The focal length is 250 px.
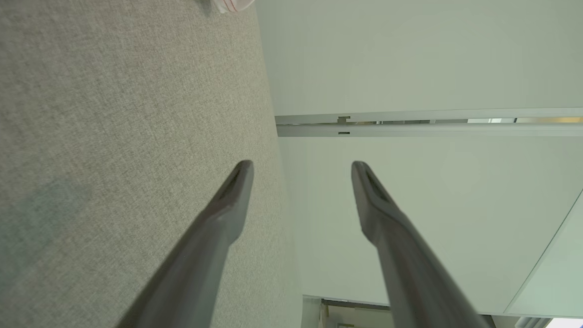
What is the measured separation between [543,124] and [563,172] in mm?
185

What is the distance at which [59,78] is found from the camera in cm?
11.2

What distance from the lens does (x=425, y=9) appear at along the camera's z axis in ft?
1.732

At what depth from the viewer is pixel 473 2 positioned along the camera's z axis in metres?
0.503

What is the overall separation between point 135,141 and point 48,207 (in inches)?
2.23

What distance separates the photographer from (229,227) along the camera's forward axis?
81 millimetres

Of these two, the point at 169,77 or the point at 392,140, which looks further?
the point at 392,140

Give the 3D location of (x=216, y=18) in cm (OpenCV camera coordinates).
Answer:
(-7.4, -14.3, 23.4)

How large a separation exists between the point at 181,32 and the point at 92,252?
0.533 ft

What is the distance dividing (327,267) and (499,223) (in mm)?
683

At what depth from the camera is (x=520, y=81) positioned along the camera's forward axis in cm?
57.3

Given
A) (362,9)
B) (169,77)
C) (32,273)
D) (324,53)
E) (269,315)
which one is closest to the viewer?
(32,273)

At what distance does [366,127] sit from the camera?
0.728m

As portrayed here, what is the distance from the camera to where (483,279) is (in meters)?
0.949

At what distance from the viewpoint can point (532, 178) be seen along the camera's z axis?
27.31 inches

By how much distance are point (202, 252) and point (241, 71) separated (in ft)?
0.853

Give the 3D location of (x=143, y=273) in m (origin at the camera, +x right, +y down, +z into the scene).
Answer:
(-0.099, 0.074, 0.165)

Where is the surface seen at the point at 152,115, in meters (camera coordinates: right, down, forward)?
(-0.094, -0.033, 0.164)

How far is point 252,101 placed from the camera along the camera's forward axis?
0.320m

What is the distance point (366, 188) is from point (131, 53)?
159mm

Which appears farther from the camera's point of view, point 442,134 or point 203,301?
point 442,134

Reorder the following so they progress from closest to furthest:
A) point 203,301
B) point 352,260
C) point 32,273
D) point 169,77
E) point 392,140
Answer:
1. point 203,301
2. point 32,273
3. point 169,77
4. point 392,140
5. point 352,260

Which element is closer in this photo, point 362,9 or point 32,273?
point 32,273
